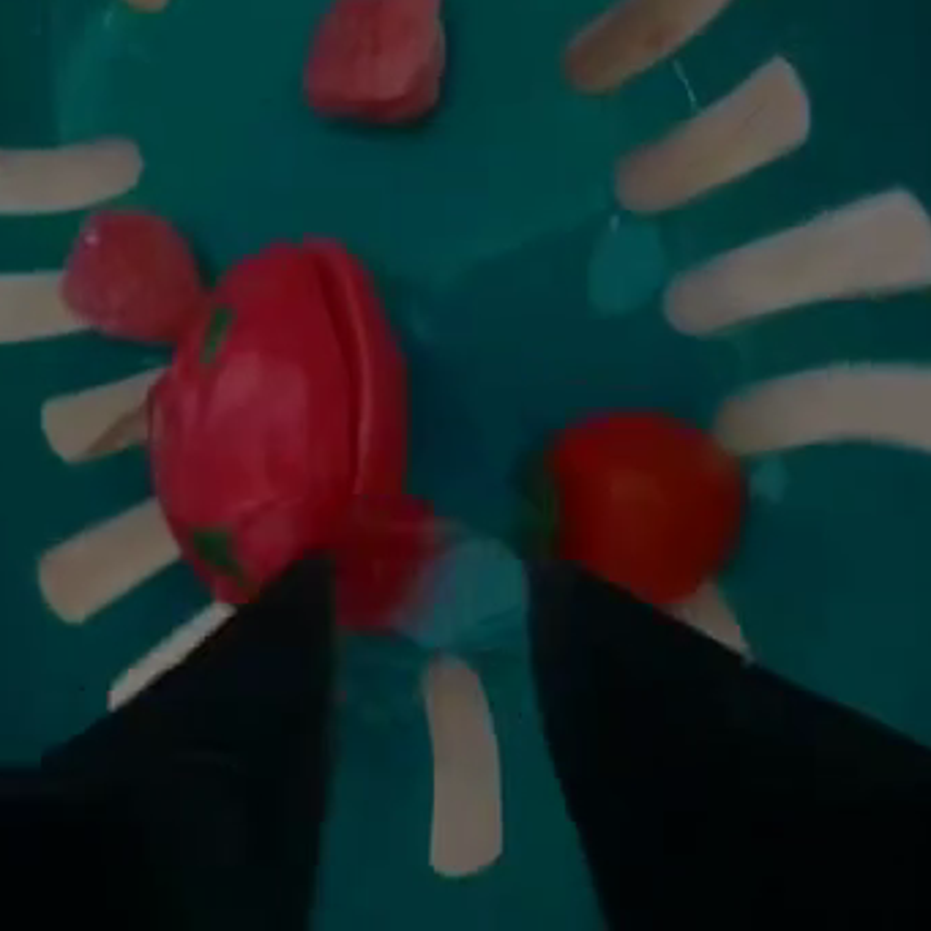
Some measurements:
would 1.3 inches of forward travel leave the gripper short of the red strawberry near 132,279
Reply YES or NO.

YES

Left or right of the gripper: the red strawberry near 132,279?

left

camera image wise should i go up or down to be aiming at the red strawberry near 132,279

up

